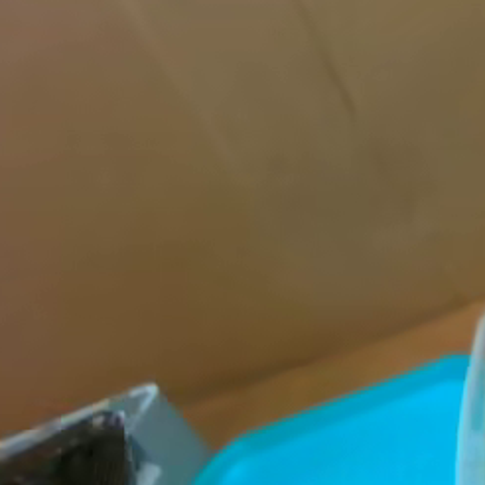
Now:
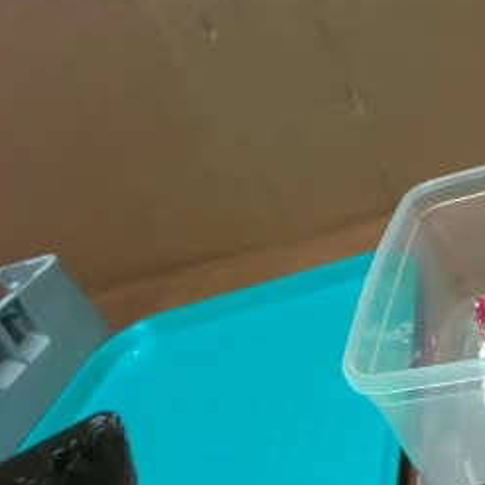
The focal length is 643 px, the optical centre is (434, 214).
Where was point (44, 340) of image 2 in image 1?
[155, 469]
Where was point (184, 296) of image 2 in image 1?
[271, 408]
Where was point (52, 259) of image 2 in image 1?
[153, 389]
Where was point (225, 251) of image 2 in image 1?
[303, 358]
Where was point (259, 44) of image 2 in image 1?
[322, 171]
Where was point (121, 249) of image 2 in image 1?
[206, 365]
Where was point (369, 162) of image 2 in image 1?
[432, 266]
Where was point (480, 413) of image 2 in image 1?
out of view
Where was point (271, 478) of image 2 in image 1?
out of view
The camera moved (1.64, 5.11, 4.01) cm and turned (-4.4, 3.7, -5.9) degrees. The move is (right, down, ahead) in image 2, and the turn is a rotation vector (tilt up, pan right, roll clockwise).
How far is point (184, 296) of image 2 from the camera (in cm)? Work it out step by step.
In image 1: (271, 408)
Lens distortion: small
Corrected for the turn = (271, 408) rotated by (4.4, -3.7, 5.9) degrees = (213, 339)
Shift in y = 339 - 296 = 43 px
Pixels from centre = 339 - 214 = 125 px
Depth = (focal length * move down - pixels from centre * move ahead) / shift = (643 * 5.11 - 125 * 4.01) / 43 = (3285.73 - 501.25) / 43 = 2784.48 / 43 = 64.8 cm
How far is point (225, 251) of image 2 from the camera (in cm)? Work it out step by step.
In image 1: (303, 358)
Lens distortion: small
Corrected for the turn = (303, 358) rotated by (4.4, -3.7, 5.9) degrees = (250, 293)
Shift in y = 293 - 251 = 42 px
Pixels from centre = 293 - 214 = 79 px
Depth = (focal length * move down - pixels from centre * move ahead) / shift = (643 * 5.11 - 79 * 4.01) / 42 = (3285.73 - 316.79) / 42 = 2968.94 / 42 = 70.7 cm
